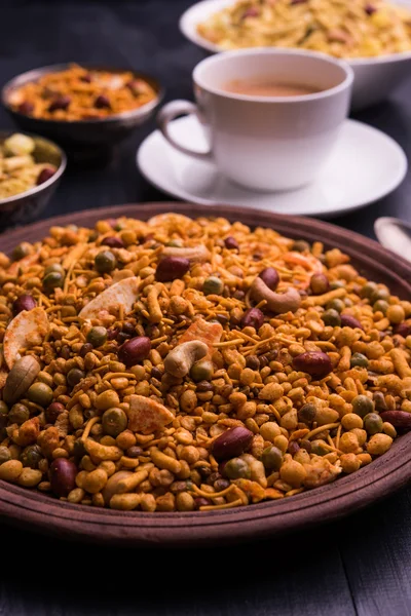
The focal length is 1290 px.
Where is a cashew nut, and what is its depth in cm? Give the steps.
Location: (275, 298)
Edges: (251, 289), (299, 306)
Size in the image = √((299 − 251)² + (306 − 289)²) = 51 px
Real size ≈ 2.2 cm
Depth = focal length × real size / size in the image = 1290 × 2.2 / 51 = 55.6 cm
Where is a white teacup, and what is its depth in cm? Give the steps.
Location: (266, 120)
Edges: (161, 128), (348, 106)
Size in the image = √((348 − 161)² + (128 − 106)²) = 188 px
Real size ≈ 10.0 cm
Depth = focal length × real size / size in the image = 1290 × 10.0 / 188 = 68.6 cm
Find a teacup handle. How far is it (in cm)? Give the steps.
Location: (172, 116)
Edges: (167, 103), (199, 159)
Size in the image = √((199 − 167)² + (159 − 103)²) = 64 px
Real size ≈ 3.5 cm
Depth = focal length × real size / size in the image = 1290 × 3.5 / 64 = 70.5 cm
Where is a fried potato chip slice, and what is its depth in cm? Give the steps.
Location: (113, 298)
Edges: (79, 315), (138, 285)
Size in the image = √((138 − 79)² + (315 − 285)²) = 66 px
Real size ≈ 2.7 cm
Depth = focal length × real size / size in the image = 1290 × 2.7 / 66 = 52.8 cm
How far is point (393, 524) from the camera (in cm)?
51.3
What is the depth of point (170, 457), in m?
0.497
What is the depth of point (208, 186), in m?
0.715
